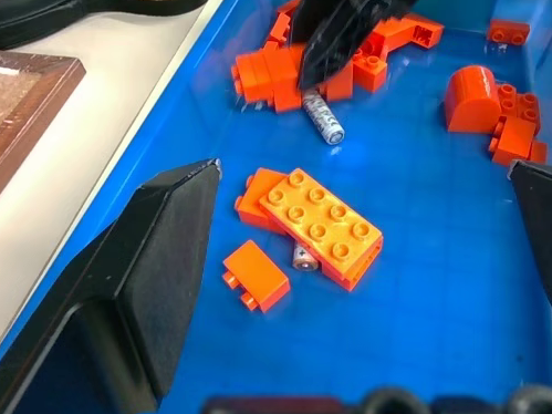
(1) Give the 3D coordinates of the battery relative to the camera origin, in centimetres, with the axis convention x forward, y left, z up.
Solution: [27.5, 0.8, 2.9]
